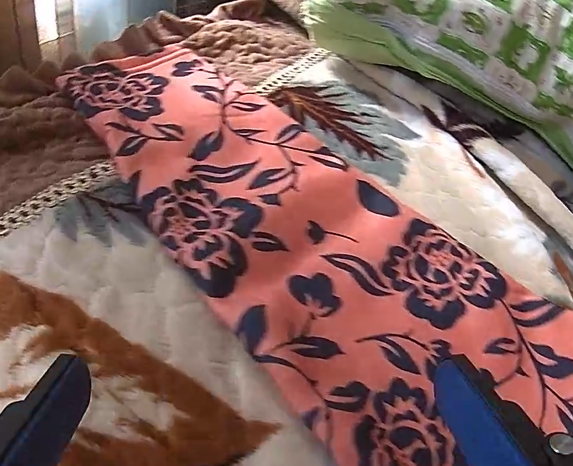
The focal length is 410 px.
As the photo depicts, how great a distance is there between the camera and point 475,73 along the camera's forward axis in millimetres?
291

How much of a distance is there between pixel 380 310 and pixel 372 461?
3.10 inches

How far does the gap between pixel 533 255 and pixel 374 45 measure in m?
0.217

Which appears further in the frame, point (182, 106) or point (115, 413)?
point (182, 106)

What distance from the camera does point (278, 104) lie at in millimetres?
299

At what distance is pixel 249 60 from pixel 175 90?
0.100 meters

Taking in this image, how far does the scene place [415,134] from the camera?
0.318 metres

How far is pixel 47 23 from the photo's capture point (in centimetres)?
51.0

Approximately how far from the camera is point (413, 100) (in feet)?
1.100

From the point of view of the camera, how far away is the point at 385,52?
12.84 inches

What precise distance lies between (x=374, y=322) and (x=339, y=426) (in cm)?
6.2

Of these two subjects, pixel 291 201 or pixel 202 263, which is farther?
pixel 291 201

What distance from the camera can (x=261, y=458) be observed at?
0.136 meters

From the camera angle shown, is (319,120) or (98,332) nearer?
(98,332)

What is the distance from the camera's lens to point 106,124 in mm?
218

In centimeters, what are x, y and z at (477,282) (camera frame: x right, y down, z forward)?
(10.6, 2.7, 20.7)

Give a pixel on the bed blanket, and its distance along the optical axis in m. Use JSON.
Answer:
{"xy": [130, 263], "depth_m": 0.180}

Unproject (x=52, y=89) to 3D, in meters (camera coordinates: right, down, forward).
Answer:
(-0.166, -0.104, 0.243)
